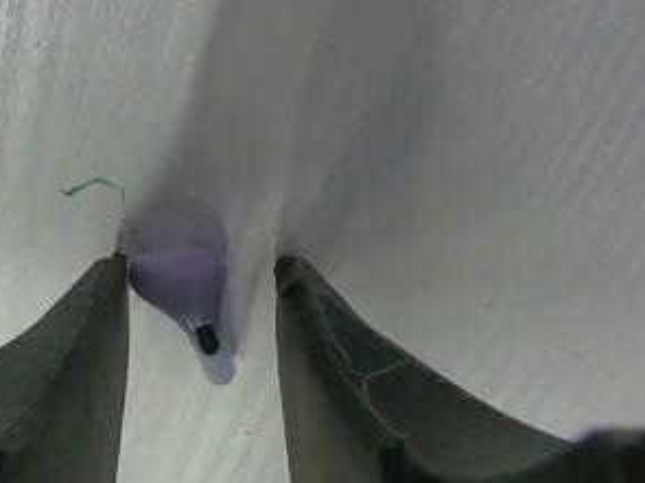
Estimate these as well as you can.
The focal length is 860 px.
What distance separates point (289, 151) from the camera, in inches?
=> That's 5.4 inches.
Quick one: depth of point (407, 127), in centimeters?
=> Estimated at 13.6 centimeters.
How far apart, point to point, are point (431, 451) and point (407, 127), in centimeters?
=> That's roughly 7.2 centimeters.
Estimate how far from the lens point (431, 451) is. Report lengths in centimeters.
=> 7.3 centimeters, roughly.
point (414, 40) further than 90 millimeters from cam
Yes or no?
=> Yes
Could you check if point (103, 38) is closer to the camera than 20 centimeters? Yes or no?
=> Yes
